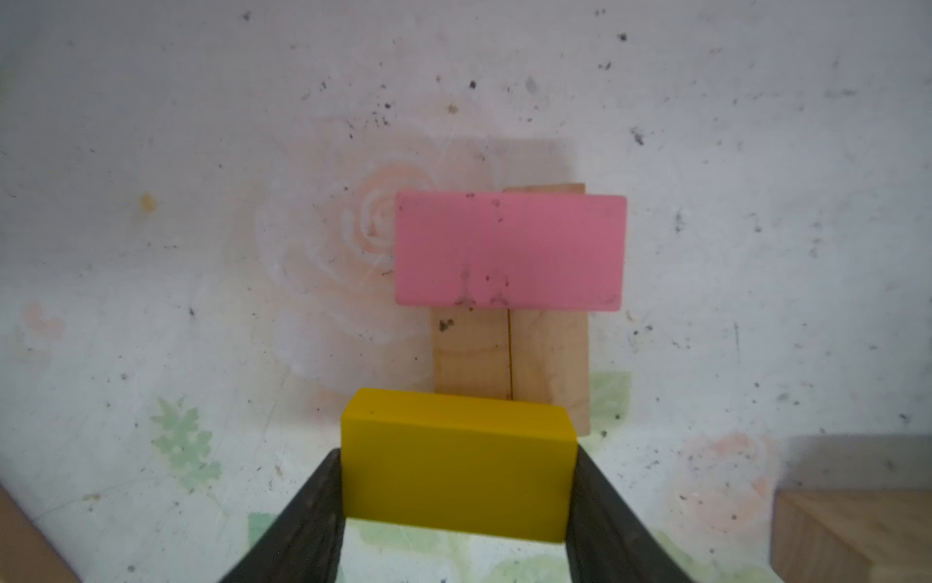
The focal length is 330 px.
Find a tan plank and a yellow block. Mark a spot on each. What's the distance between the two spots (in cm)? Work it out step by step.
Tan plank: pixel (548, 334), depth ≈ 10.2 cm
Yellow block: pixel (451, 462), depth ≈ 8.3 cm
Offset in the image plane ≈ 4.1 cm
Depth offset = 10.2 - 8.3 = 1.9 cm
Straight-line distance = sqrt(offset in the image plane^2 + depth offset^2) = sqrt(4.1^2 + 1.9^2) = 4.5 cm
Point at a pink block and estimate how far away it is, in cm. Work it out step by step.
Pixel: (487, 249)
Edge pixels: (395, 247), (623, 253)
Apparent size = sqrt((623 - 395)^2 + (253 - 247)^2) = 228 px
Physical size ≈ 5.9 cm
Distance from the camera = focal length * physical size / apparent size = 330 * 5.9 / 228 = 8.5 cm
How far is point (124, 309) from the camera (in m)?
0.119
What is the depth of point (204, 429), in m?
0.122
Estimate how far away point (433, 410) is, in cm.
8.9
